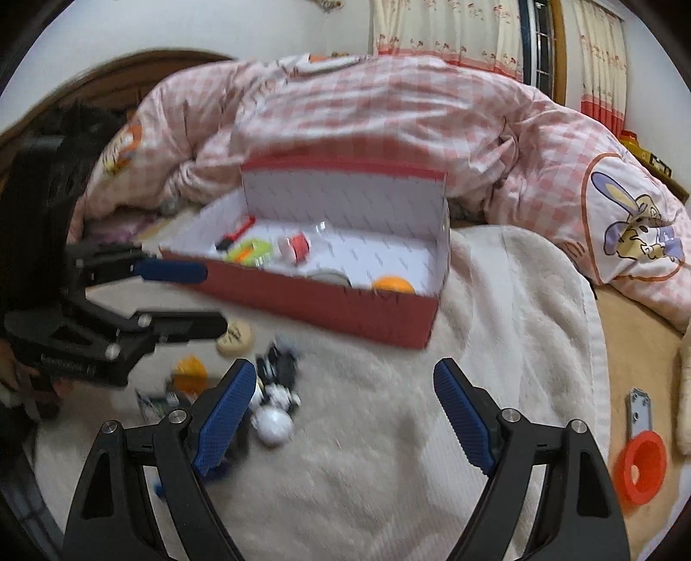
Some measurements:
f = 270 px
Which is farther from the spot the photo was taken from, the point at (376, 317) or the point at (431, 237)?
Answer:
the point at (431, 237)
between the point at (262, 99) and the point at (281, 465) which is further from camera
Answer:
the point at (262, 99)
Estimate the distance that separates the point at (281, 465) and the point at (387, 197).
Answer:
28.1 centimetres
